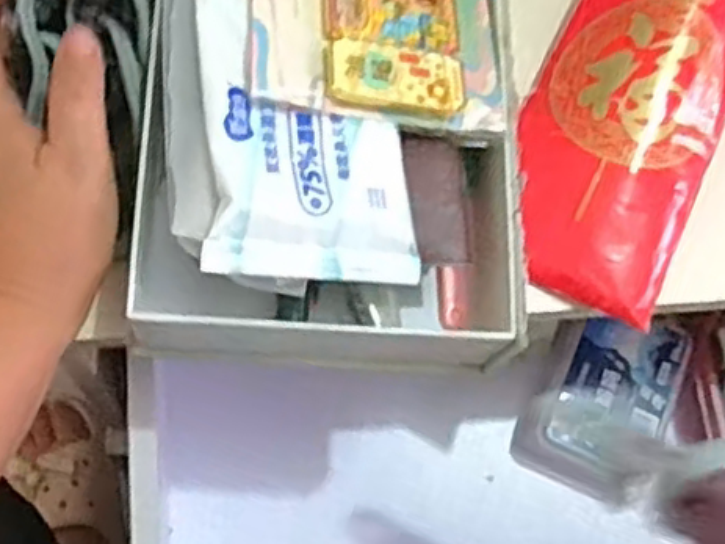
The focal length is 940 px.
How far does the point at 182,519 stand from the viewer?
491mm

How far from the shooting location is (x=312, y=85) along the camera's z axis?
340 millimetres

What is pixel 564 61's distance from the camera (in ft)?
1.349

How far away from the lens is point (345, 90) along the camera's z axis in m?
0.340

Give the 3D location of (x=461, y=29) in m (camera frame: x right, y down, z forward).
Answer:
(0.039, -0.096, 0.372)

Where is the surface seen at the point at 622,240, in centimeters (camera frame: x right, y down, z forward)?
(10.5, -1.3, 39.5)

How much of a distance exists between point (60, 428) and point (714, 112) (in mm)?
568

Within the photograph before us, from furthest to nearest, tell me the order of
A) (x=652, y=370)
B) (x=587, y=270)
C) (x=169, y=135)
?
1. (x=652, y=370)
2. (x=587, y=270)
3. (x=169, y=135)

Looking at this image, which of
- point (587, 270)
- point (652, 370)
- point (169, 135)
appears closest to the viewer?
point (169, 135)

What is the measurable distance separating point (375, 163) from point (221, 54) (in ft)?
0.227

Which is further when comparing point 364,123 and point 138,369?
point 138,369

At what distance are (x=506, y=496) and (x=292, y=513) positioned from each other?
11.5 cm

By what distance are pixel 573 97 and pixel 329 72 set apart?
4.66 inches

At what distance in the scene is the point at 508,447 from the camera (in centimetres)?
52.4

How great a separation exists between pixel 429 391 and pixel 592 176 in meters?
0.181

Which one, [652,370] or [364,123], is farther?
[652,370]

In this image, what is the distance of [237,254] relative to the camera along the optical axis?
319 millimetres

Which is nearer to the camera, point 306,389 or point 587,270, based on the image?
point 587,270

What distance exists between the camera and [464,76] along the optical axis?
360 mm

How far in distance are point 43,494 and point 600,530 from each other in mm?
430

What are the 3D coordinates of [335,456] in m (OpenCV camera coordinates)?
(-0.015, 0.099, 0.511)

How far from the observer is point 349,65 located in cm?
34.3

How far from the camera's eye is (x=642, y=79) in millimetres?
397
